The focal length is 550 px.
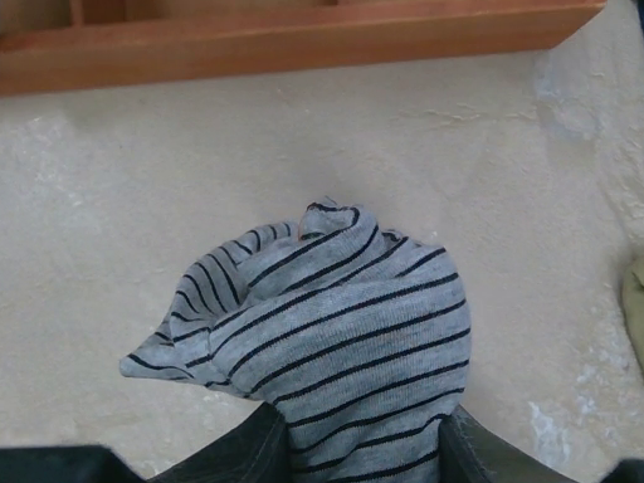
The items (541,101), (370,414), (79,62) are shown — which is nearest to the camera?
(370,414)

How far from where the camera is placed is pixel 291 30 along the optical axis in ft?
0.59

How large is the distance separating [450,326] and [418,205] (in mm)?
122

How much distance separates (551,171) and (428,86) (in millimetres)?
64

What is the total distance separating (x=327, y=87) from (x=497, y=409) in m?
0.15

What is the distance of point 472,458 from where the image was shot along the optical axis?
88 mm

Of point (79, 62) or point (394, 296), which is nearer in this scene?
point (394, 296)

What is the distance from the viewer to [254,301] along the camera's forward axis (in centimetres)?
11.6

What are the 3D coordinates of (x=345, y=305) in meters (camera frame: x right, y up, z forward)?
(0.005, -0.013, 0.108)

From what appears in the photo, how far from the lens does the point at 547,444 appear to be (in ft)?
0.75

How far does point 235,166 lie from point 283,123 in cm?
2.6

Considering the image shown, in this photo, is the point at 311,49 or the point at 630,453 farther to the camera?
the point at 630,453

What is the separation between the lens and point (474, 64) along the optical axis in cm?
22.5

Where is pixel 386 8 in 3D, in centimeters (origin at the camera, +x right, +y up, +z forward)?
(2.1, 7.5, 17.5)

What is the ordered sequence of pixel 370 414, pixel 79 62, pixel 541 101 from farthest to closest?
pixel 541 101, pixel 79 62, pixel 370 414

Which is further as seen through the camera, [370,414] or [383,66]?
[383,66]

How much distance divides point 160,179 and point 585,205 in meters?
0.18

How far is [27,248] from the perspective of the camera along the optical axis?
0.24 metres

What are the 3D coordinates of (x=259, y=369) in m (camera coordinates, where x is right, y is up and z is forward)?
(-0.012, -0.025, 0.109)

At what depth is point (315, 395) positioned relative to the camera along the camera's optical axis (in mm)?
107

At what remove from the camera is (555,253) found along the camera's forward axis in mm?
226

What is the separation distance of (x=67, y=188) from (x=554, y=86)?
206 millimetres

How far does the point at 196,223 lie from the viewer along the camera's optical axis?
0.23 m
